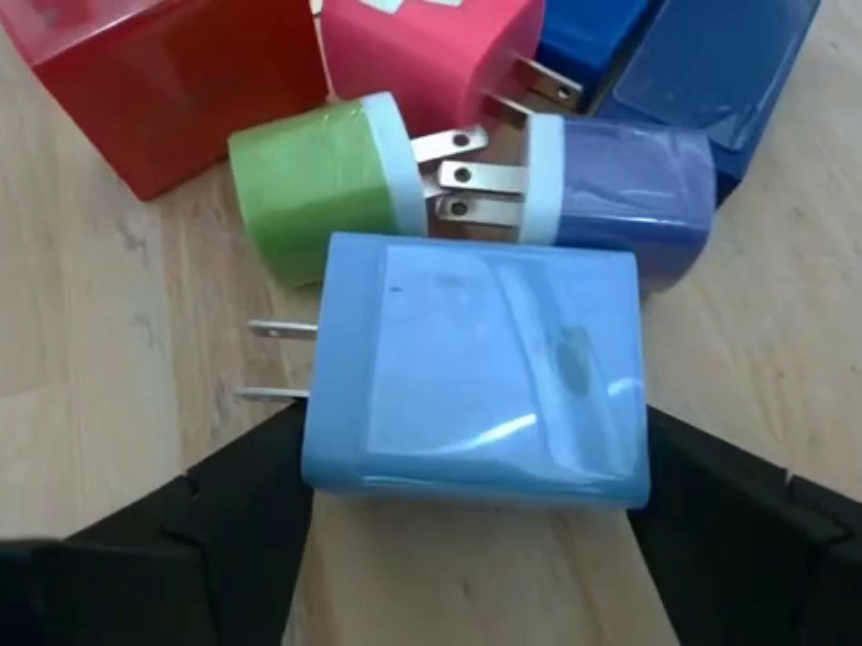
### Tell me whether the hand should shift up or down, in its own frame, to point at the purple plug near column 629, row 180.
Shift up.

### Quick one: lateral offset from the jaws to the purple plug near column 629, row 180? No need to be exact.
Probably 3 centimetres right.

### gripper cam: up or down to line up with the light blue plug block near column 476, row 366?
Direction: up.

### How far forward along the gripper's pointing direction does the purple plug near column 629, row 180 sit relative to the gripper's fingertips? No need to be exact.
1 centimetre along the approach axis.

